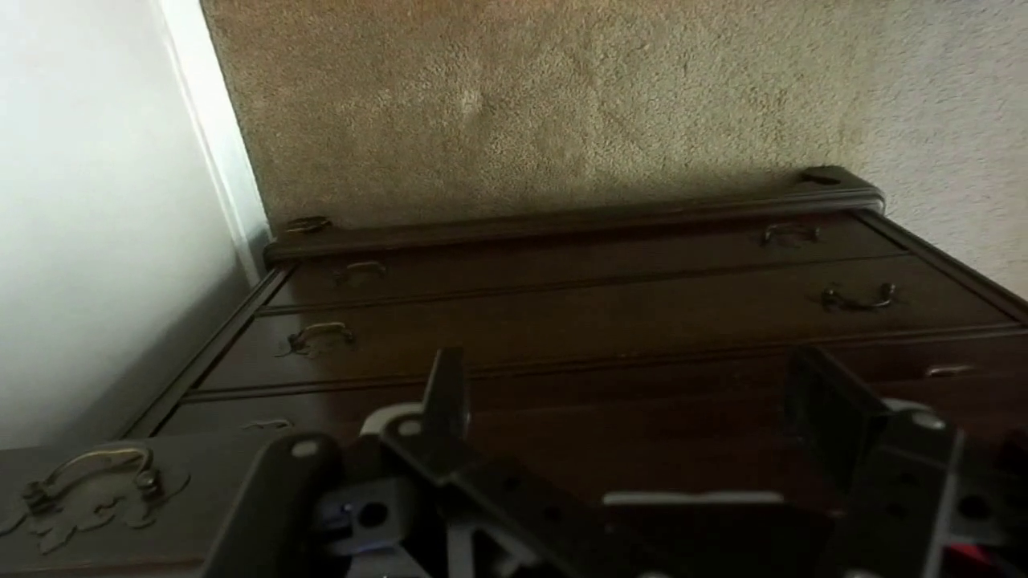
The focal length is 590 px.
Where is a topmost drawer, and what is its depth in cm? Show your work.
Pixel: (504, 266)
Opposite edges: (283, 286), (876, 233)
Size in the image = √((876 - 283)² + (286 - 233)²) = 595 px
True size ≈ 77.5 cm
Distance from the camera = focal length · true size / size in the image = 590 · 77.5 / 595 = 76.8 cm
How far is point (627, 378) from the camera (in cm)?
52.4
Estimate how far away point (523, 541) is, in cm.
8.1
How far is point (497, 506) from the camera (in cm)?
8.6
